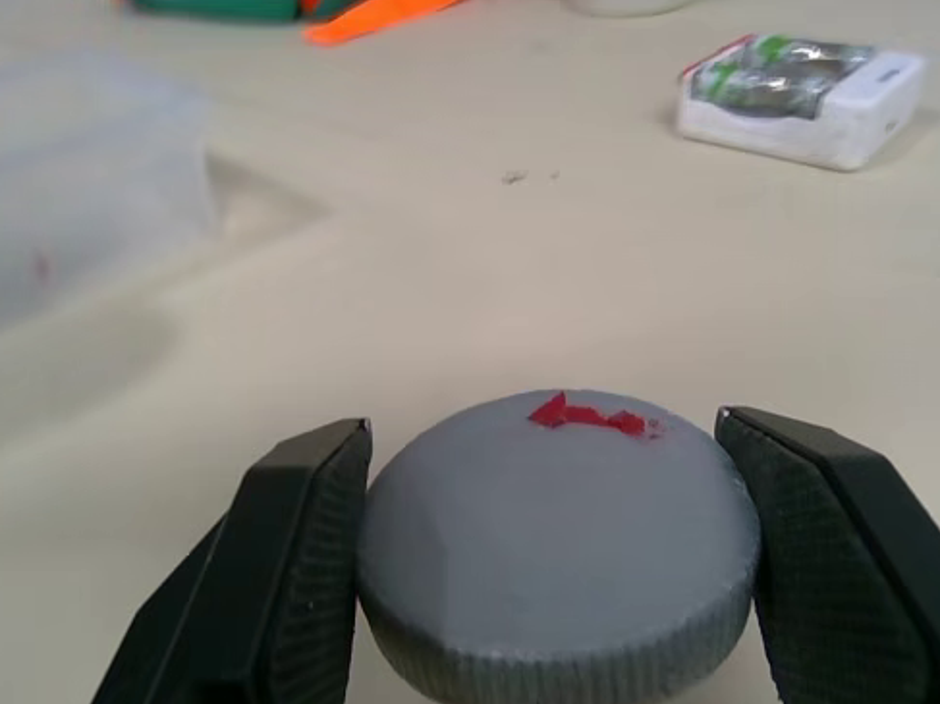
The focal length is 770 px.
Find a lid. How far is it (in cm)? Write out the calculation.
Pixel: (556, 546)
Edges: (358, 558), (757, 558)
Apparent size = 757 − 358 = 399 px
Real size ≈ 4.3 cm
Depth = focal length × real size / apparent size = 770 × 4.3 / 399 = 8.3 cm
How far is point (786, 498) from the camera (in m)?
0.081
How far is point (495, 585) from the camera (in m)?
0.077
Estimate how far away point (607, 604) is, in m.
0.074
